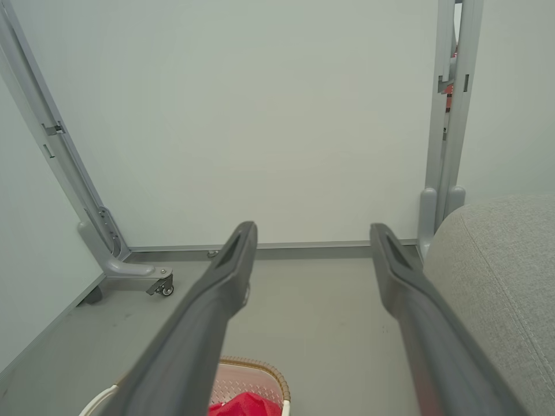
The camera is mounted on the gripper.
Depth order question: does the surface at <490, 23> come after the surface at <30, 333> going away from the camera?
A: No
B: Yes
A
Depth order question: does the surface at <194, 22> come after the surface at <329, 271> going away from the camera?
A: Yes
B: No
B
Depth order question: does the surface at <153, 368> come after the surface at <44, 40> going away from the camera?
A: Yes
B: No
B
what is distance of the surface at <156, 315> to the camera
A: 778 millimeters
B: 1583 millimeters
A
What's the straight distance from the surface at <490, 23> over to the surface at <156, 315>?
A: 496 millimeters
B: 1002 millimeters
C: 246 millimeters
B
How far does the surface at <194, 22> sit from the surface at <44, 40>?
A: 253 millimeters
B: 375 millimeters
B
